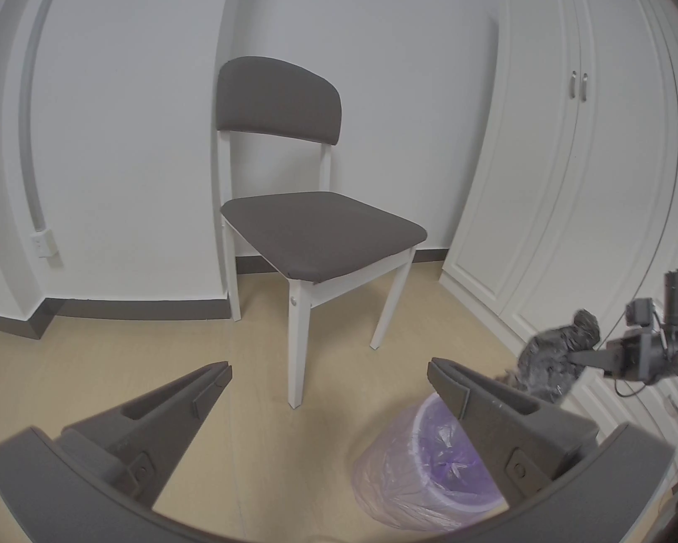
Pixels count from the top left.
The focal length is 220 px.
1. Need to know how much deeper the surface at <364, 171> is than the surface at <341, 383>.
30.3 cm
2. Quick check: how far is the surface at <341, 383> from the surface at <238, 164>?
82.5 cm
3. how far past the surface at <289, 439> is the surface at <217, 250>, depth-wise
14.6 cm
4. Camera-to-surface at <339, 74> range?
63.3 cm
